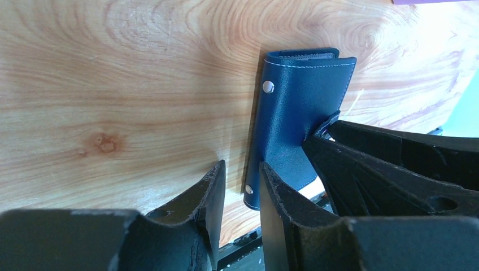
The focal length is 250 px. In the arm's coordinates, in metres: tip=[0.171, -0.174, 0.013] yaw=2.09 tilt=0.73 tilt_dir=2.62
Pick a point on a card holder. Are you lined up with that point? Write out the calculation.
Card holder: pixel (307, 74)
Where the gripper would land if lowered vertically: (232, 159)
Gap right in the image: about 0.037 m
Gap up in the image: about 0.053 m
Image right, in the arm's axes = (cos(yaw), sin(yaw)) = (cos(2.09), sin(2.09)) = (-0.496, 0.868)
Image up, in the arm's axes = (-sin(yaw), cos(yaw)) = (-0.868, -0.496)
Move = gap right * image right + gap up * image up = 0.037 * (-0.496, 0.868) + 0.053 * (-0.868, -0.496) = (-0.064, 0.006) m
Target = tip + move = (0.171, -0.174) + (-0.064, 0.006) = (0.107, -0.168) m
Distance to move = sqrt((-0.064)^2 + 0.006^2) = 0.064 m
Lined up (within 0.02 m)? 0.064 >= 0.02, so no
